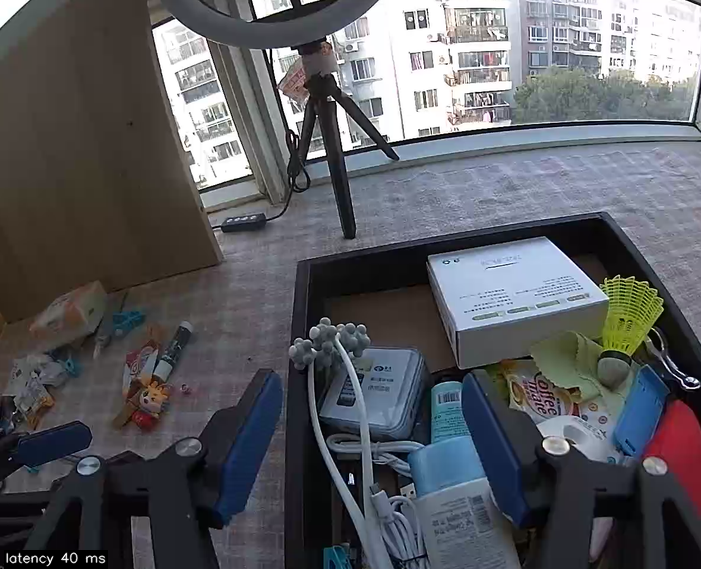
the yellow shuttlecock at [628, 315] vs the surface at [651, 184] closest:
The yellow shuttlecock at [628, 315]
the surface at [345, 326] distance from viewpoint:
9.9 inches
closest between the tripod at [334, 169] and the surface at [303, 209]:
The tripod at [334, 169]
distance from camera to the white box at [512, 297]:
9.6 inches
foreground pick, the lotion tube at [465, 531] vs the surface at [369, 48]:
The lotion tube at [465, 531]
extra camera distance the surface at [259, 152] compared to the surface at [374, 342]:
5.4 inches
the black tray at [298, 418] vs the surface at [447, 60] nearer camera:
The black tray at [298, 418]
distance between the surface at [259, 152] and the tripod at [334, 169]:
5.1 inches
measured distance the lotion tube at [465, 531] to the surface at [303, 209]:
16.9 inches
